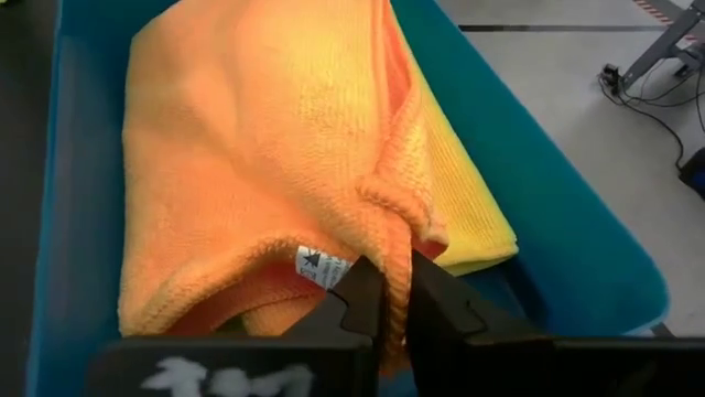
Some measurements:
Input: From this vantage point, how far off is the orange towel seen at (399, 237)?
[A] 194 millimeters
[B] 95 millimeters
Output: [B]
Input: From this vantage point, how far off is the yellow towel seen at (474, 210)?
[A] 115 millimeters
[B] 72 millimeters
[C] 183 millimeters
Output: [C]
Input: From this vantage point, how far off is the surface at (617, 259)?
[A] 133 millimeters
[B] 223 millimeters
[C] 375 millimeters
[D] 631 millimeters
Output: [A]
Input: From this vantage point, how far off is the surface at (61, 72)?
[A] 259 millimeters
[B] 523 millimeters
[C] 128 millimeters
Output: [C]
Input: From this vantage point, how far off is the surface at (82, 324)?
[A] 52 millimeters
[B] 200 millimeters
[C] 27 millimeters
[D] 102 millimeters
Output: [D]
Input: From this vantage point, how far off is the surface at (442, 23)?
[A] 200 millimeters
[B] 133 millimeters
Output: [A]
